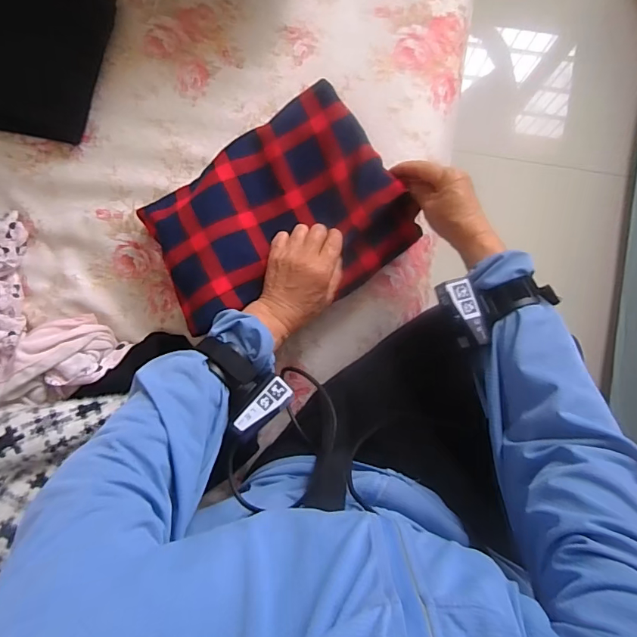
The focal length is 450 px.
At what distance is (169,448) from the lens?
14.27 inches

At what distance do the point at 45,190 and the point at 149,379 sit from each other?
36.4 centimetres

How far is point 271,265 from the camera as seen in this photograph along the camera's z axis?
48.6cm

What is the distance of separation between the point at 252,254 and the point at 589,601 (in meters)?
0.418

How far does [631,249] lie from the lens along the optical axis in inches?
38.66

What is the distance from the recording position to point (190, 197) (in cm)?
51.8

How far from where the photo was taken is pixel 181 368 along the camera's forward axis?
0.407m

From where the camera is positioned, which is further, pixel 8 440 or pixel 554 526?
pixel 8 440

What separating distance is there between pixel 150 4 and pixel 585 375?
699mm

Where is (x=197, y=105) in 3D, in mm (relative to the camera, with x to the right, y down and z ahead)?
(-161, -283, 591)

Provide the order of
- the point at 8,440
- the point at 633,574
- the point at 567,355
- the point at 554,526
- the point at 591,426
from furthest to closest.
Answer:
1. the point at 8,440
2. the point at 567,355
3. the point at 591,426
4. the point at 554,526
5. the point at 633,574

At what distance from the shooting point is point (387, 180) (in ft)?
1.673

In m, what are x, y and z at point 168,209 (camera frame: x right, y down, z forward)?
(-0.175, -0.128, 0.520)

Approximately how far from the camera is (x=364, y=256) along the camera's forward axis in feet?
1.739

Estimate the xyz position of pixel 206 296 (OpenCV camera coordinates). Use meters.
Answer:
(-0.126, -0.024, 0.501)

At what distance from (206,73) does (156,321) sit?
0.338 m

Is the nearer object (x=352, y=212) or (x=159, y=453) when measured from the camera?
(x=159, y=453)

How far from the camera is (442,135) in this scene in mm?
605

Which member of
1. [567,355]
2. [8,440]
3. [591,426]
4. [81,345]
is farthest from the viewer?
[81,345]

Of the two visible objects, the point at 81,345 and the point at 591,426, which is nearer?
the point at 591,426

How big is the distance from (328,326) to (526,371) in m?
0.257

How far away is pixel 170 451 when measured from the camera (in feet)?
1.189

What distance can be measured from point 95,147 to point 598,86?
1.330 metres
